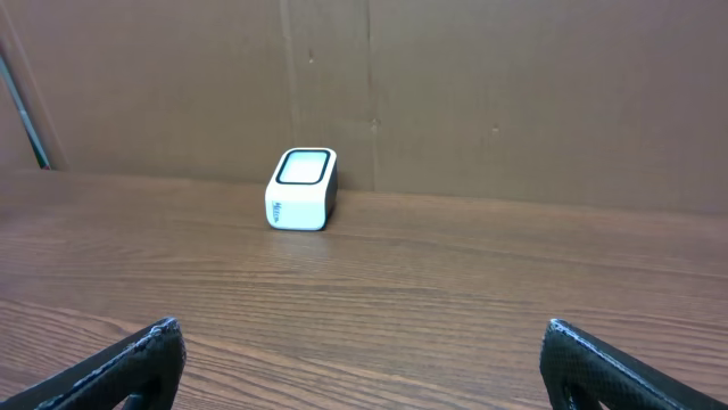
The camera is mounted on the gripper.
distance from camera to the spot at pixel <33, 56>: 772 mm
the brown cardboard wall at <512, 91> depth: 533 mm
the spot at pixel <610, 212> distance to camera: 547 mm
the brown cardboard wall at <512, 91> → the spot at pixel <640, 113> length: 170 mm
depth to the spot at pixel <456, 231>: 516 mm
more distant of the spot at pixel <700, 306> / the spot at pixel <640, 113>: the spot at pixel <640, 113>
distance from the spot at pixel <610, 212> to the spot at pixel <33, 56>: 1133 mm
